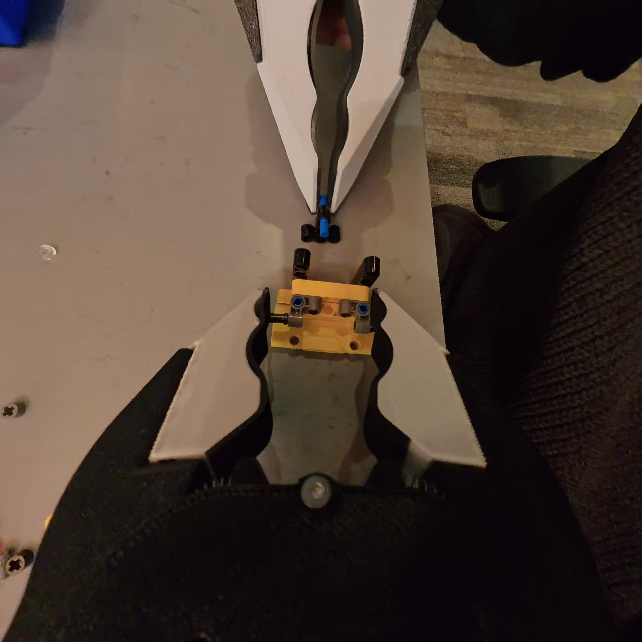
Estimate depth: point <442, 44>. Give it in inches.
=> It's roughly 50.5 in from the lens.
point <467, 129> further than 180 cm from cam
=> no
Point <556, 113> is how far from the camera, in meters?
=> 1.264 m from the camera.
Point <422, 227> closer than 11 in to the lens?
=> yes
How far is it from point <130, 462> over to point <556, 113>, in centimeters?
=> roughly 194.4 cm
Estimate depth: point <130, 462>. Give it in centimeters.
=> Roughly 6.0 cm.
